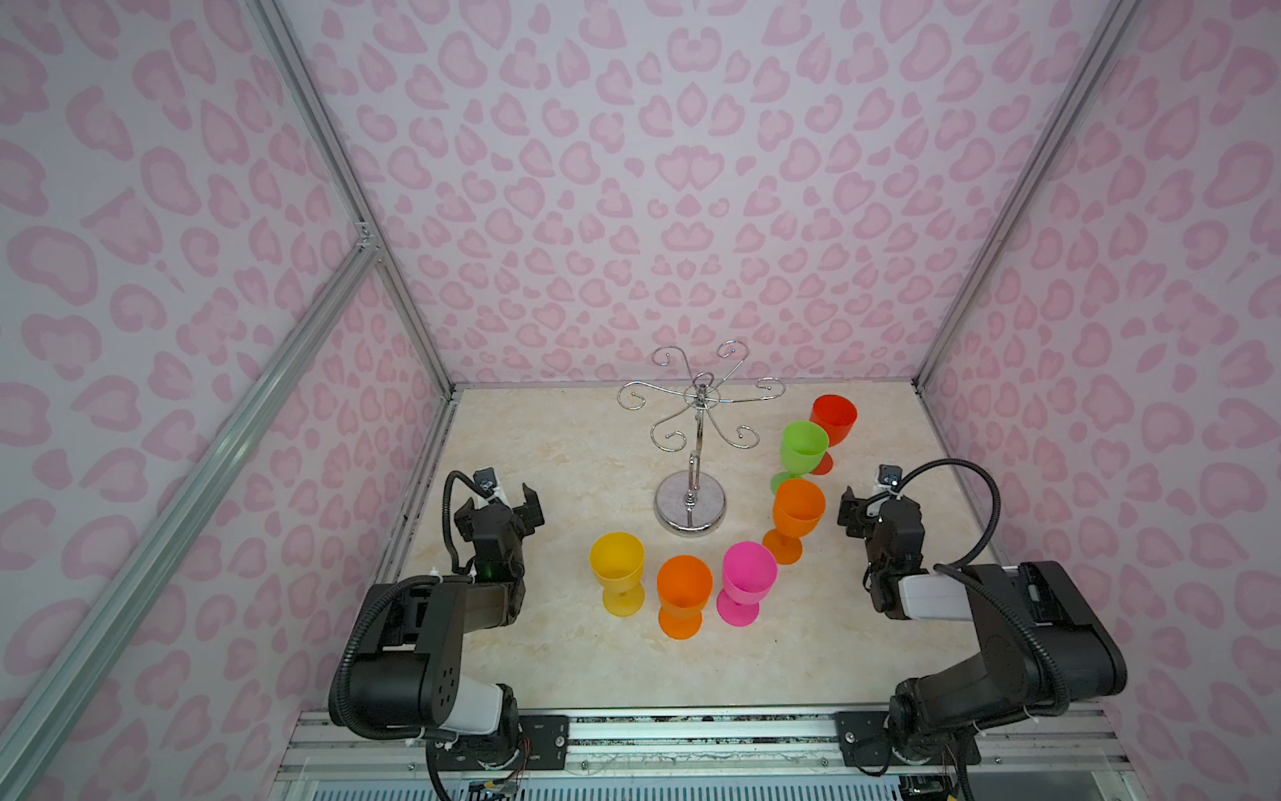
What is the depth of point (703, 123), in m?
0.83
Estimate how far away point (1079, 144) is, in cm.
80.1
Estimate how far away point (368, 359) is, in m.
0.97
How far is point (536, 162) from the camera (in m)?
0.88
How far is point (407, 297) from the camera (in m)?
1.05
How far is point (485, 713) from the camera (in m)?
0.62
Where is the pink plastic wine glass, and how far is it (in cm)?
(749, 574), 78.5 cm
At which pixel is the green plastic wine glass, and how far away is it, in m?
(805, 444), 0.968 m
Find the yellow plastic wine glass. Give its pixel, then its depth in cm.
(618, 560), 82.6 cm
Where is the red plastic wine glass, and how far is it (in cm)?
(837, 414), 95.7 cm
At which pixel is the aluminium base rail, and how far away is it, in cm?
(743, 747), 75.2 cm
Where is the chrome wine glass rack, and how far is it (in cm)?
(692, 502), 99.8 cm
